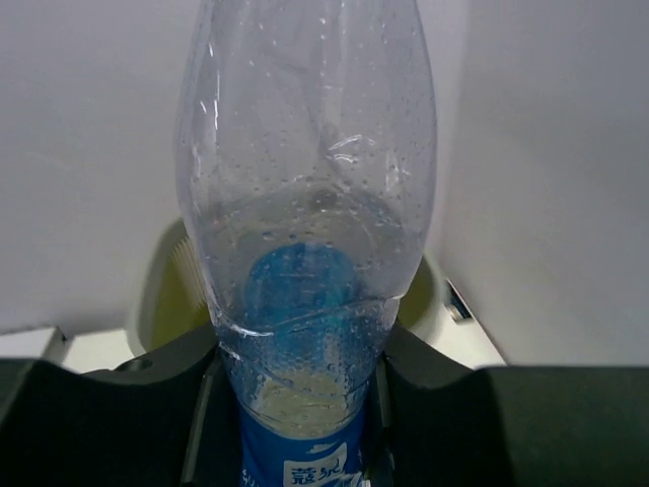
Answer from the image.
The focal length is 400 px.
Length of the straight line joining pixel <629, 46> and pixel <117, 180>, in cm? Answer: Looks like 62.8 centimeters.
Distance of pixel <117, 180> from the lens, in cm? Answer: Close to 59.4 centimeters.
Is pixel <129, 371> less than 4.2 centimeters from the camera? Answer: No
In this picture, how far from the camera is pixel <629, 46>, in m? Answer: Maybe 0.325 meters.
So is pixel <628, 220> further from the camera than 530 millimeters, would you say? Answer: No
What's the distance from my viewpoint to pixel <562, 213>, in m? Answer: Roughly 0.429 meters.
